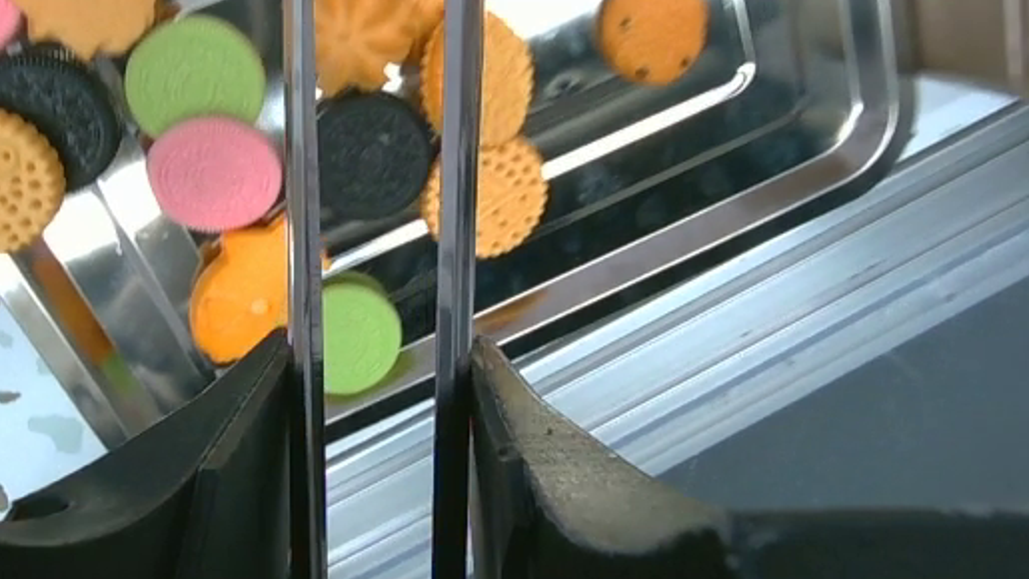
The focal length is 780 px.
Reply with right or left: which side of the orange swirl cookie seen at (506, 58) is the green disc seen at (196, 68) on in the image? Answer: left
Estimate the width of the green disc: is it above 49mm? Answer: nope
